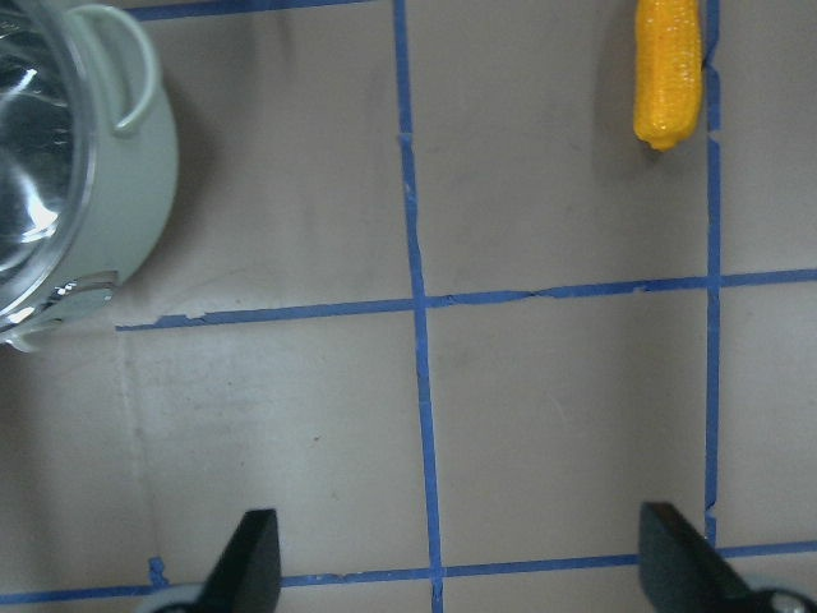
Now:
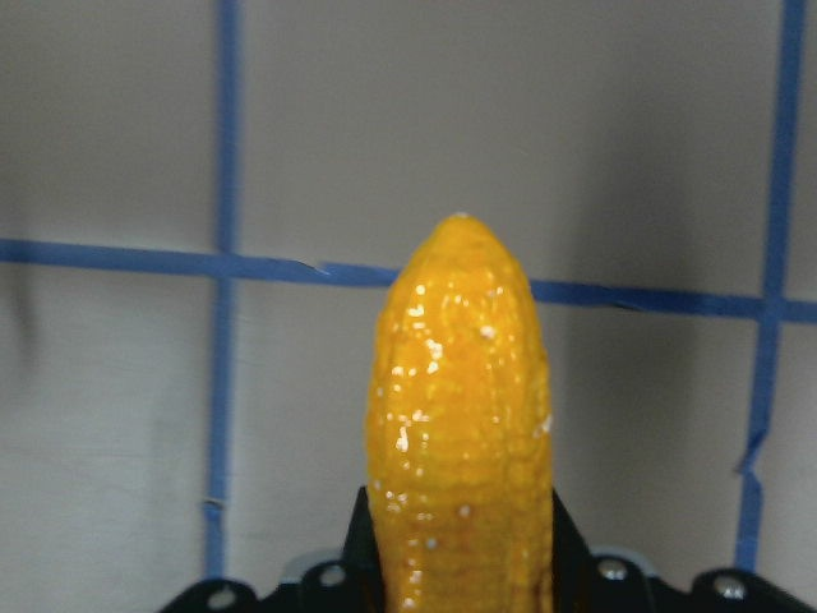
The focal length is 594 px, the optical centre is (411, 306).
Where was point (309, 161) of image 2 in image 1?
out of view
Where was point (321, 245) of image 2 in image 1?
out of view
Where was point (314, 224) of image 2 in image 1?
out of view
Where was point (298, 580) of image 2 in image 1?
on the gripper
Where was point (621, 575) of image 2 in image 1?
on the gripper
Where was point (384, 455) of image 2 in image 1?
moved
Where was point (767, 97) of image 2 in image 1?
out of view
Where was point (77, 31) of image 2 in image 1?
out of view
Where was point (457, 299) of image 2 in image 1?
out of view
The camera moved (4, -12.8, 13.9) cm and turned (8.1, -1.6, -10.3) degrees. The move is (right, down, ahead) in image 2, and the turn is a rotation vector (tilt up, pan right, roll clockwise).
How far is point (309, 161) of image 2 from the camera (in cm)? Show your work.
In image 1: out of view, so can't triangulate
Estimated depth ≈ 25.5 cm
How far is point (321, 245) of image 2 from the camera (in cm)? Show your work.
In image 1: out of view, so can't triangulate
Estimated depth ≈ 25.8 cm
